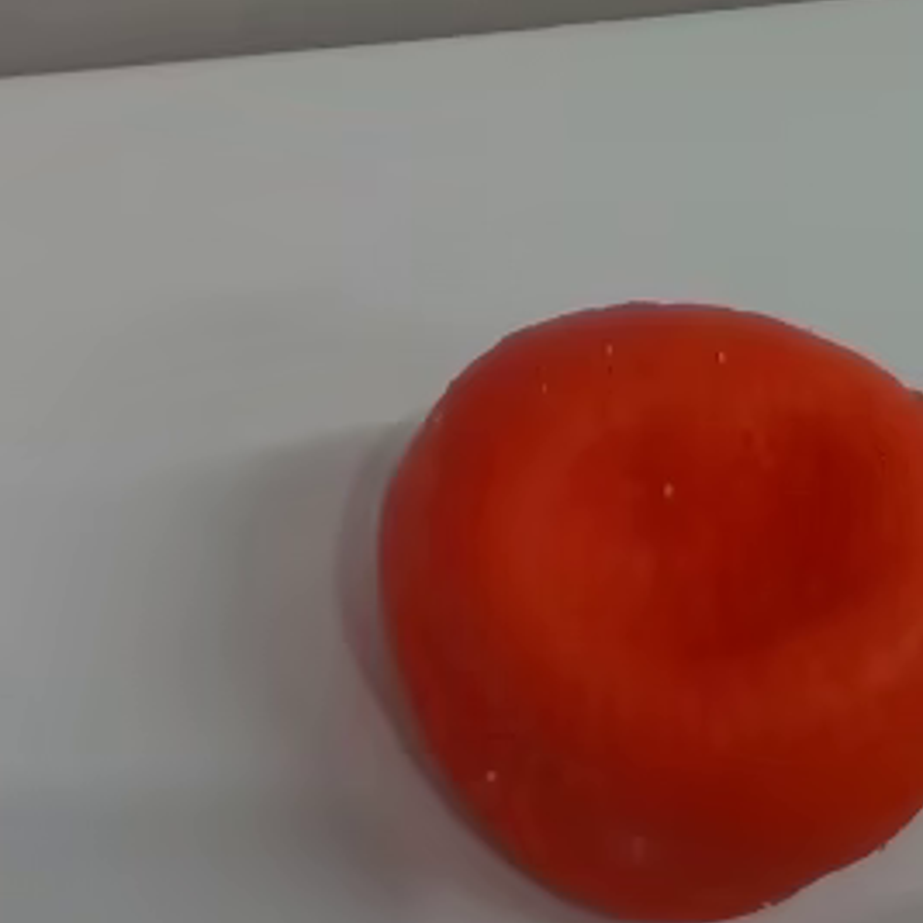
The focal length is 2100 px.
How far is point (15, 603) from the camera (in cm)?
28.8
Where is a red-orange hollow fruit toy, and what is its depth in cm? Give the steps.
Pixel: (682, 551)
Edge pixels: (684, 305), (684, 921)
Apparent span = 921 - 305 = 616 px
True span ≈ 8.0 cm
Depth = focal length · true span / apparent span = 2100 · 8.0 / 616 = 27.3 cm
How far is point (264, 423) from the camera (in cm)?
31.4
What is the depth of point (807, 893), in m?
0.300
